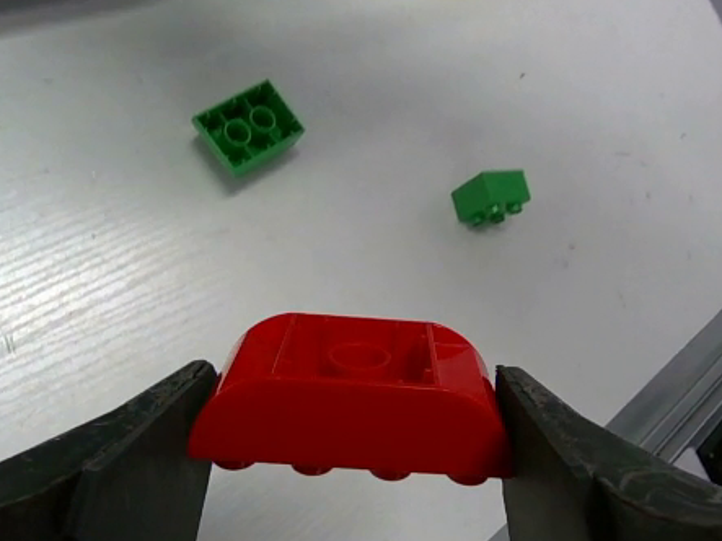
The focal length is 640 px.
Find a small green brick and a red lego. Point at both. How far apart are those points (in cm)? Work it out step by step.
Small green brick: pixel (248, 129), depth ≈ 30.8 cm
Red lego: pixel (320, 391), depth ≈ 11.4 cm
Offset in the image plane ≈ 11.4 cm
Depth offset = 30.8 − 11.4 = 19.4 cm
Distance = √(offset in the image plane² + depth offset²) = √(11.4² + 19.4²) = 22.5 cm
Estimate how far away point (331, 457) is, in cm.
11.7
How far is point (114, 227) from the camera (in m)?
0.289
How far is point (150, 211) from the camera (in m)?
0.298
